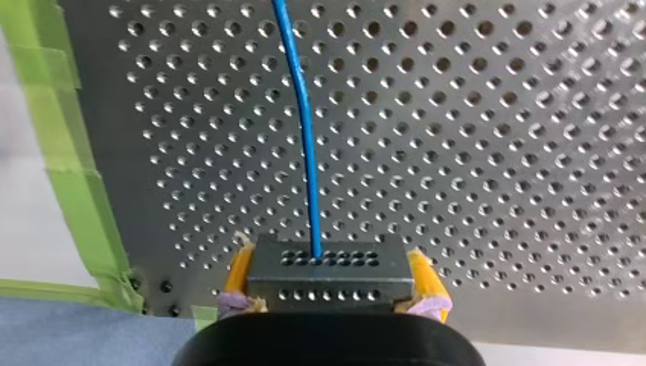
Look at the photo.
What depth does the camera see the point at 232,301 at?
That's 11.3 centimeters.
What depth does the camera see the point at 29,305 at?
That's 47.3 centimeters.
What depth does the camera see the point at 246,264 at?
That's 12.2 centimeters.
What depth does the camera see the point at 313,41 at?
That's 26.5 centimeters.
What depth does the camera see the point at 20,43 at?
That's 29.0 centimeters.
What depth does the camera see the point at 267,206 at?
That's 33.6 centimeters.
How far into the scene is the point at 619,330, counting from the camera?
It's about 36.0 centimeters away.
